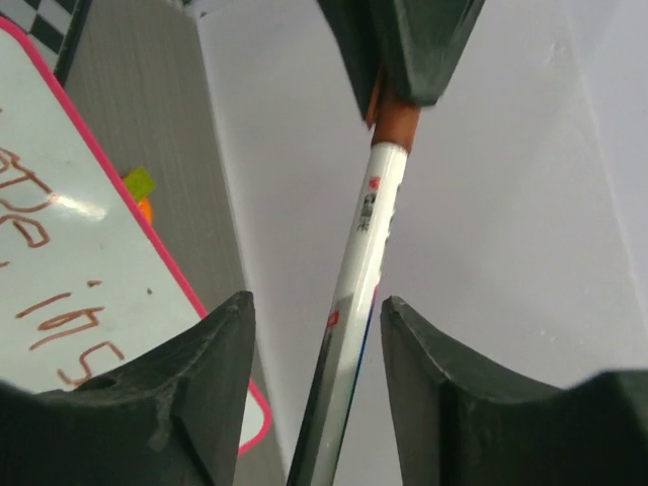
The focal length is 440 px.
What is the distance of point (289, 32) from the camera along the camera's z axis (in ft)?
2.615

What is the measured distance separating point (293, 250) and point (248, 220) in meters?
0.110

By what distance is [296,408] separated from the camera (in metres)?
0.781

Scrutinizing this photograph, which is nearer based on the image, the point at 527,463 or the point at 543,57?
the point at 527,463

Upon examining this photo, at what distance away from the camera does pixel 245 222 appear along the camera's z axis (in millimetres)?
829

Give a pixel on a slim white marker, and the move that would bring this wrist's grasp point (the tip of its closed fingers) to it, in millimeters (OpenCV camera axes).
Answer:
(357, 273), offset (11, -12, -40)

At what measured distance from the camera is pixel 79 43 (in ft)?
1.866

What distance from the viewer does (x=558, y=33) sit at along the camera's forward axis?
0.620 metres

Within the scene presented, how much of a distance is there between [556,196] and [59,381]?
0.627 meters

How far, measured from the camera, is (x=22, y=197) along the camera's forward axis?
26.1 centimetres

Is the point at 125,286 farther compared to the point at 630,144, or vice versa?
the point at 630,144

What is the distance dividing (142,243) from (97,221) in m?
0.030

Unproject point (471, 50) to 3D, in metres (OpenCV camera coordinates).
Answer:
(0.226, -0.295, 0.669)

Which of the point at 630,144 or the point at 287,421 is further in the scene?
the point at 287,421

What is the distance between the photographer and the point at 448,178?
2.238 ft

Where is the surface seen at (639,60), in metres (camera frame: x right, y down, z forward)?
(0.423, -0.245, 0.581)

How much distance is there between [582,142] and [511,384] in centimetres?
65.2

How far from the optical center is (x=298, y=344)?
30.75 inches
